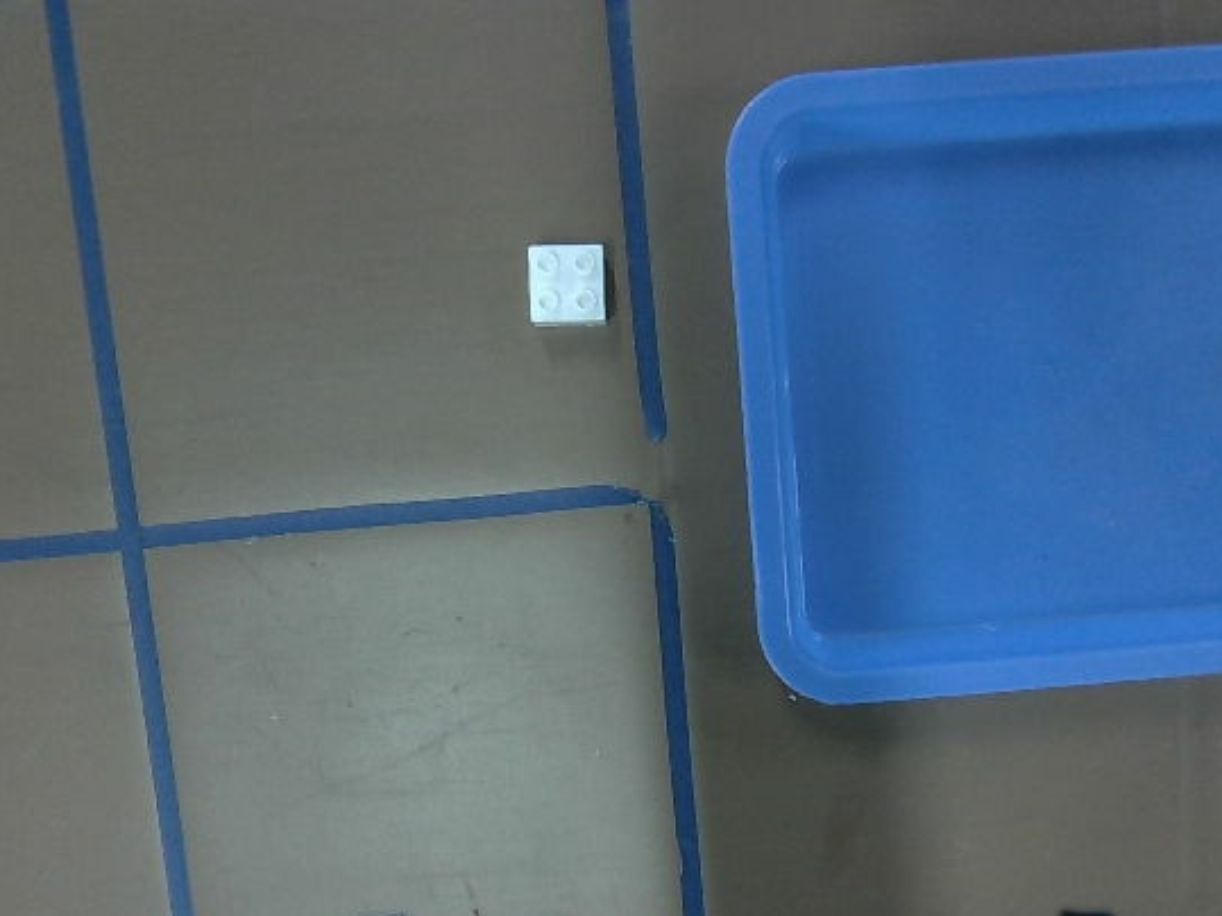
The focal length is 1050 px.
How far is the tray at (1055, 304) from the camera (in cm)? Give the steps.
Physical span: about 26.2 cm
Edges: (1047, 59), (1089, 681)
Span in the image = sqrt((1089 - 1047)^2 + (681 - 59)^2) = 623 px
Depth = focal length * physical span / span in the image = 1050 * 26.2 / 623 = 44.2 cm
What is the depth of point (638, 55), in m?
0.46
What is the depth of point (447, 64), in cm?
45.9
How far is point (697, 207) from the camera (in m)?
0.47
